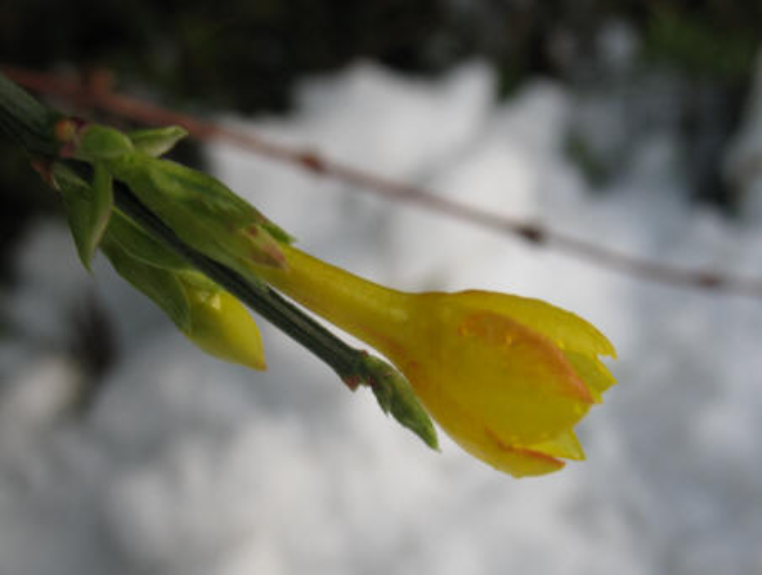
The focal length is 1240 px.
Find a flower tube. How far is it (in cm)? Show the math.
Location: (470, 360)
Opposite edges: (258, 269), (584, 414)
Span in pixels = sqrt((584 - 258)^2 + (414 - 269)^2) = 357 px
Real span ≈ 2.4 cm
Depth = focal length * real span / span in pixels = 1240 * 2.4 / 357 = 8.3 cm
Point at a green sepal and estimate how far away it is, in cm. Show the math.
Location: (201, 212)
Opposite edges: (120, 158), (281, 266)
Span in pixels = sqrt((281 - 120)^2 + (266 - 158)^2) = 194 px
Real span ≈ 1.3 cm
Depth = focal length * real span / span in pixels = 1240 * 1.3 / 194 = 8.3 cm
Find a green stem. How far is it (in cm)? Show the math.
Location: (251, 293)
Opposite edges: (115, 195), (357, 369)
Span in pixels = sqrt((357 - 115)^2 + (369 - 195)^2) = 298 px
Real span ≈ 2.0 cm
Depth = focal length * real span / span in pixels = 1240 * 2.0 / 298 = 8.3 cm
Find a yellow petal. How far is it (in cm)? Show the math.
Location: (545, 321)
Opposite edges: (465, 291), (614, 350)
Span in pixels = sqrt((614 - 465)^2 + (350 - 291)^2) = 160 px
Real span ≈ 1.1 cm
Depth = focal length * real span / span in pixels = 1240 * 1.1 / 160 = 8.5 cm
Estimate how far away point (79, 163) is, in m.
0.085
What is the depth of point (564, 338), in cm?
8.4
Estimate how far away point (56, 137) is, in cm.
8.4
